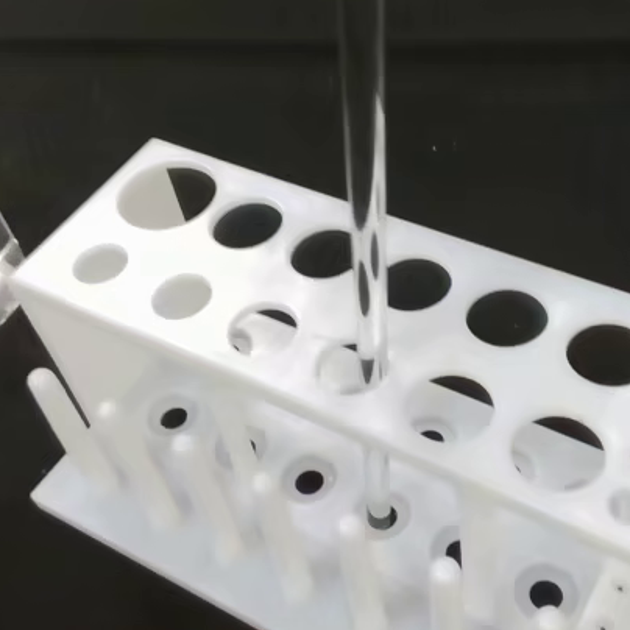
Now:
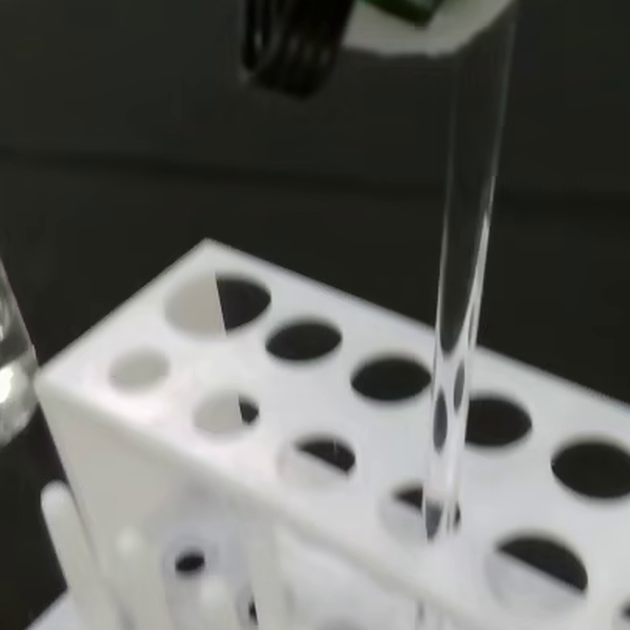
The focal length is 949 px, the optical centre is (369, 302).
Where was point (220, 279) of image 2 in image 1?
[171, 170]
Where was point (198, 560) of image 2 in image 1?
[182, 416]
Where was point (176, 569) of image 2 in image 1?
[162, 426]
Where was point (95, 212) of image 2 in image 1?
[58, 99]
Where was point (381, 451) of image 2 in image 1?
[318, 318]
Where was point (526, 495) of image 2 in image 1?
[444, 346]
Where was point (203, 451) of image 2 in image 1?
[165, 330]
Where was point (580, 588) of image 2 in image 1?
hidden
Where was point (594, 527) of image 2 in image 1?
[501, 368]
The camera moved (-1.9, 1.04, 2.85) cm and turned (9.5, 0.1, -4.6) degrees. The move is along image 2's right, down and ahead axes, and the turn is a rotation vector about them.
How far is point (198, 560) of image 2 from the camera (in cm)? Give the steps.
Match in image 1: (182, 416)
Lens distortion: small
Corrected for the turn = (182, 416) rotated by (-9.5, -0.1, 4.6) degrees = (159, 564)
Shift in x = 159 − 198 = -39 px
Pixels from centre = 159 − 369 = -210 px
Depth = (focal length × move right − pixels from centre × move ahead) / shift = (949 × (-1.9) − (-210) × 2.85) / (-39) = (-1803.1 − (-598.5)) / (-39) = -1204.6 / (-39) = 30.9 cm
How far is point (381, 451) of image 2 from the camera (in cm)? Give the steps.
Match in image 1: (318, 318)
Lens distortion: small
Corrected for the turn = (318, 318) rotated by (-9.5, -0.1, 4.6) degrees = (308, 473)
Shift in x = 308 − 381 = -73 px
Pixels from centre = 308 − 369 = -61 px
Depth = (focal length × move right − pixels from centre × move ahead) / shift = (949 × (-1.9) − (-61) × 2.85) / (-73) = (-1803.1 − (-173.85)) / (-73) = -1629.25 / (-73) = 22.3 cm
